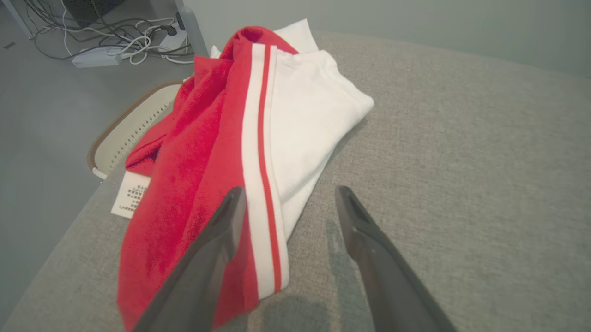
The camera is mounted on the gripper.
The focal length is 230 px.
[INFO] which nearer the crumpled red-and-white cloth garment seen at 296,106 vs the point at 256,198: The point at 256,198
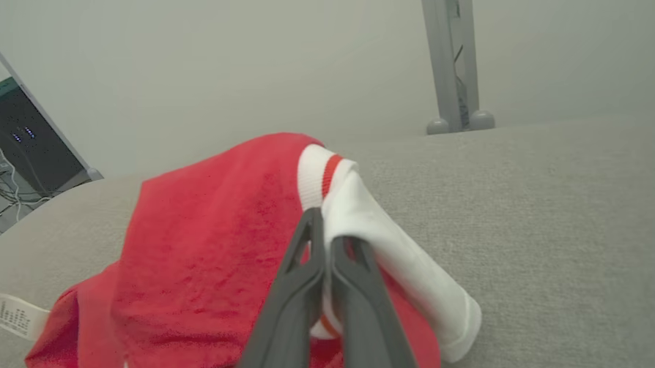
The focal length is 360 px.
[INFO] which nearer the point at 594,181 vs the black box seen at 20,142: The point at 594,181
